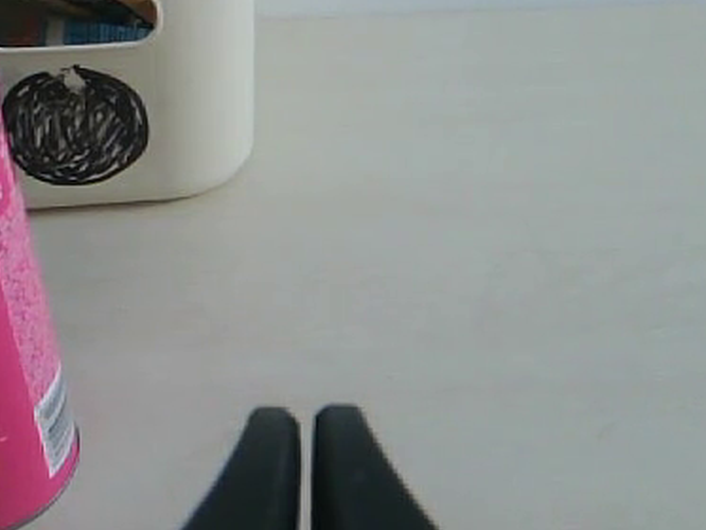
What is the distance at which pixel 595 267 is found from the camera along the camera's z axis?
415 millimetres

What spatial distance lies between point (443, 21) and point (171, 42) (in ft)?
0.978

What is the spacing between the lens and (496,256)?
1.381ft

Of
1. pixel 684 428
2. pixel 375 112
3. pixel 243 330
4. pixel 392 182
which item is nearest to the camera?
pixel 684 428

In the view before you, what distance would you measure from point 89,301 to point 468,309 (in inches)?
6.26

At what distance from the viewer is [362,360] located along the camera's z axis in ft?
1.195

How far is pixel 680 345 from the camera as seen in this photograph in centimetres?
37.4

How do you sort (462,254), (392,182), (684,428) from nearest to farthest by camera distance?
(684,428) → (462,254) → (392,182)

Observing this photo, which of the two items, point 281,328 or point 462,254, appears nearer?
point 281,328

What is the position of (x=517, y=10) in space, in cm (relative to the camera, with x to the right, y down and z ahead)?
(11.6, -18.0, 65.6)

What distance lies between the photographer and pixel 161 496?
310 millimetres

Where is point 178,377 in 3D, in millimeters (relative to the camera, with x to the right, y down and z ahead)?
(-66, 43, 355)

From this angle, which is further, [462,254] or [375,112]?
[375,112]

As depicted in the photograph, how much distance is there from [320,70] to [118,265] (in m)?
0.221

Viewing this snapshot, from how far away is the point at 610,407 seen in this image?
34.7 centimetres

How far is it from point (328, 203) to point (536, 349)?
13.5cm

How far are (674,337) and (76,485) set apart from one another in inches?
9.17

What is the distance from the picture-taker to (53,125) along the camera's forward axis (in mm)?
398

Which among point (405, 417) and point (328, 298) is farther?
point (328, 298)

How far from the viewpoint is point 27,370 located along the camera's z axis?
0.275 m

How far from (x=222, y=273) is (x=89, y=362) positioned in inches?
2.88

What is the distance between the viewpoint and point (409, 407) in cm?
34.4

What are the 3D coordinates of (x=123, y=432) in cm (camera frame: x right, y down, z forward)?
(-8.2, 6.0, 33.3)
